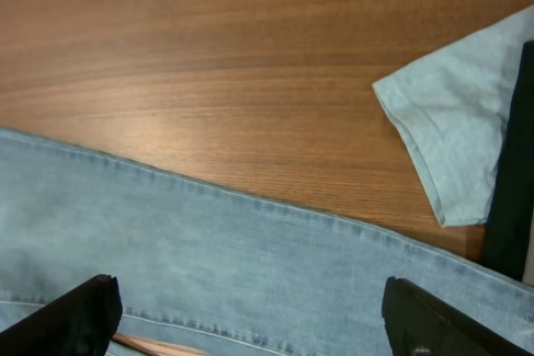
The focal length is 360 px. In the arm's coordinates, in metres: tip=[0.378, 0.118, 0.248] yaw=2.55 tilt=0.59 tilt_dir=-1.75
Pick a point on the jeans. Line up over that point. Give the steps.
Jeans: at (252, 274)
Where the gripper would land: (322, 227)
Error right in the image ≈ -0.070 m
Error up in the image ≈ -0.048 m
Image right, in the arm's axes = (cos(yaw), sin(yaw)) = (cos(2.55), sin(2.55)) = (-0.830, 0.558)
Image up, in the arm's axes = (-sin(yaw), cos(yaw)) = (-0.558, -0.830)
Move = error right × image right + error up × image up = -0.070 × (-0.830, 0.558) + (-0.048) × (-0.558, -0.830) = (0.085, 0.001) m
New position = tip + move = (0.378, 0.118) + (0.085, 0.001) = (0.463, 0.119) m
Distance to move = √(0.085² + 0.001²) = 0.085 m
Already lined up (within 0.02 m)? 0.085 ≥ 0.02, so no
